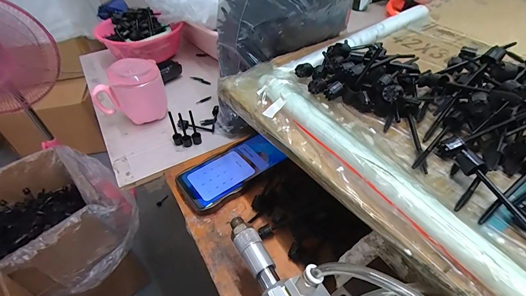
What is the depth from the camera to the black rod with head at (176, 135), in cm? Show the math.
Opposite edges: (167, 111), (180, 145)
Actual size across the line of sight ≈ 5.6 cm
Apparent size = √((180 − 167)² + (145 − 111)²) = 36 px
Focal length ≈ 290 px
Depth = focal length × actual size / apparent size = 290 × 5.6 / 36 = 45.1 cm
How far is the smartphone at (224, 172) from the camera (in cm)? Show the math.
Opposite edges: (184, 198), (277, 148)
Actual size across the line of sight ≈ 15.1 cm
Apparent size = √((277 − 184)² + (198 − 148)²) = 106 px
Depth = focal length × actual size / apparent size = 290 × 15.1 / 106 = 41.3 cm
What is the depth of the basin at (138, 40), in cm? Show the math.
Opposite edges: (93, 30), (181, 38)
Actual size across the line of sight ≈ 20.1 cm
Apparent size = √((181 − 93)² + (38 − 30)²) = 88 px
Depth = focal length × actual size / apparent size = 290 × 20.1 / 88 = 66.2 cm
